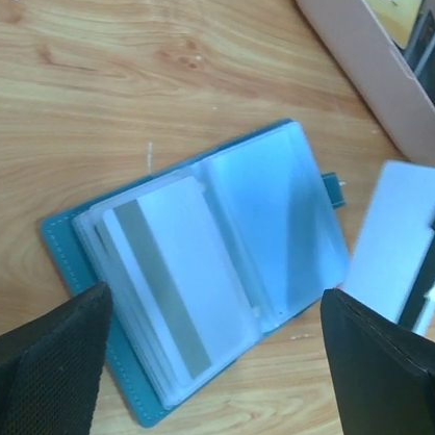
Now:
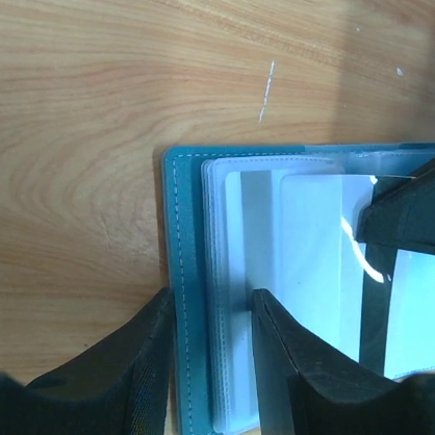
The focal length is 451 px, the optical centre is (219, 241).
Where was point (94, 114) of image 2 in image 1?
[17, 201]
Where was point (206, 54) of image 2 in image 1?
[96, 146]
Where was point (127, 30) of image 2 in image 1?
[34, 139]
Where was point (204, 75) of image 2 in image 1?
[97, 160]
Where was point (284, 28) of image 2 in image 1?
[155, 118]
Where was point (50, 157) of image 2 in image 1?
out of view
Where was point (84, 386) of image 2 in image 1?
on the gripper
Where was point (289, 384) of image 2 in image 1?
on the gripper
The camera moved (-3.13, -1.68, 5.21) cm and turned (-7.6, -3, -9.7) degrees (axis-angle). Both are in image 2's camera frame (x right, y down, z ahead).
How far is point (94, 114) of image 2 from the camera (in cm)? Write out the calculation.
Same point in image 1: (17, 201)
Lens distortion: small
Corrected for the turn = (17, 201) rotated by (7.6, 3, 9.7) degrees = (55, 109)
Shift in x = 55 - 94 = -39 px
Pixels from centre = 55 - 219 = -164 px
Depth = (focal length · move right - pixels from centre · move ahead) / shift = (451 · (-3.13) - (-164) · 5.21) / (-39) = (-1411.63 - (-854.44)) / (-39) = -557.19 / (-39) = 14.3 cm
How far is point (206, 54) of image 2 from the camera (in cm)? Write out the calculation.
Same point in image 1: (96, 146)
Lens distortion: small
Corrected for the turn = (96, 146) rotated by (7.6, 3, 9.7) degrees = (140, 65)
Shift in x = 140 - 206 = -66 px
Pixels from centre = 140 - 219 = -79 px
Depth = (focal length · move right - pixels from centre · move ahead) / shift = (451 · (-3.13) - (-79) · 5.21) / (-66) = (-1411.63 - (-411.59)) / (-66) = -1000.04 / (-66) = 15.2 cm
